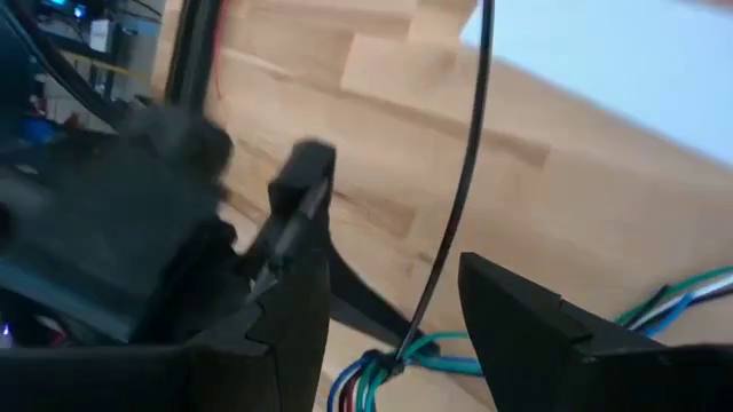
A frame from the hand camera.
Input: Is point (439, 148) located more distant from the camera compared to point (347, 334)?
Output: no
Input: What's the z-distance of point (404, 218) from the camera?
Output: 0.258 meters
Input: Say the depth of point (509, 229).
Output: 0.211 meters
